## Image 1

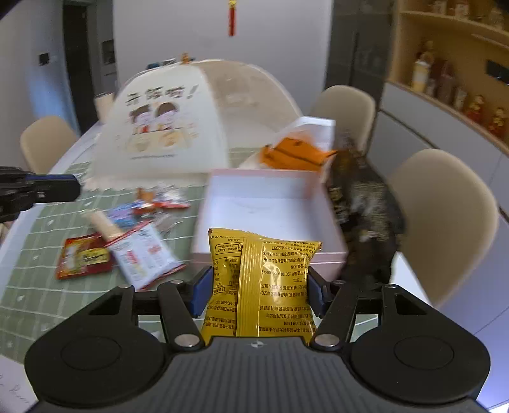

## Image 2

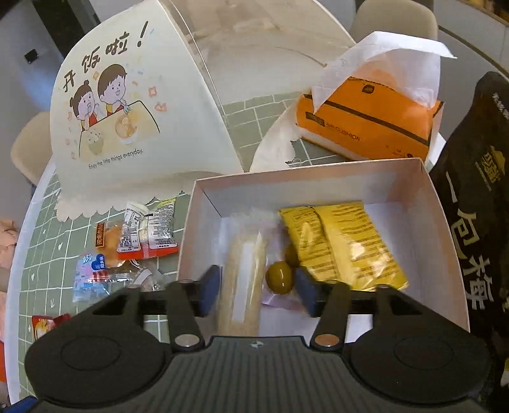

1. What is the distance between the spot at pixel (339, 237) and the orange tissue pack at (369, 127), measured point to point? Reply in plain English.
Roughly 4 in in a straight line.
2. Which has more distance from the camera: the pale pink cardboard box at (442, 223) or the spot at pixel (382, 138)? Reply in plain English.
The spot at pixel (382, 138), I'd say.
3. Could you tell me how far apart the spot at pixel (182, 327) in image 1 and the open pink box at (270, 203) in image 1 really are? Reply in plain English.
Best guess: 16 in.
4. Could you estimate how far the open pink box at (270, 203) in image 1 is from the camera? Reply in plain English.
Roughly 18 in.
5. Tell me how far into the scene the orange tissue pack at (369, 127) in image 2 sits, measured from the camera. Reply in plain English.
About 8 in.
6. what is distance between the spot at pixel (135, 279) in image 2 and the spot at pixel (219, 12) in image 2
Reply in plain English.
Looks like 22 in.
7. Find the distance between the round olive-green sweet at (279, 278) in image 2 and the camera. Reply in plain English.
About 7 in.
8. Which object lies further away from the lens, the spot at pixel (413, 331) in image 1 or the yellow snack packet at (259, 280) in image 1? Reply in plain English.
The yellow snack packet at (259, 280) in image 1 sits farther back.
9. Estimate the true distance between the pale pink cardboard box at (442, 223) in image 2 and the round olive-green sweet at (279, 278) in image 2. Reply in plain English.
5 in or so.
